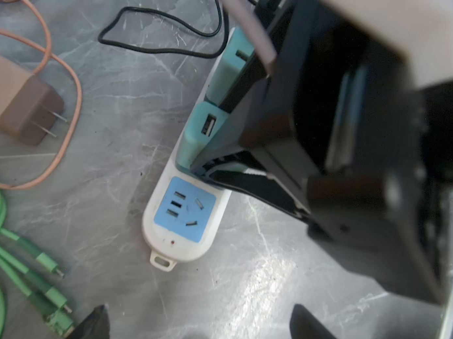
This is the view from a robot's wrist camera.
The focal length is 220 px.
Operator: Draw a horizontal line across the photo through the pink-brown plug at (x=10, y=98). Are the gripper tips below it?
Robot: yes
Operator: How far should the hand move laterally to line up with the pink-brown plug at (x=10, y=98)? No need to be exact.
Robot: left 0.12 metres
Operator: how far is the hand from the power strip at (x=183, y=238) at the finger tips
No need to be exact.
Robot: 0.06 metres
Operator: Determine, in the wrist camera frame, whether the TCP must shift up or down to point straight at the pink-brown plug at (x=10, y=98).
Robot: up
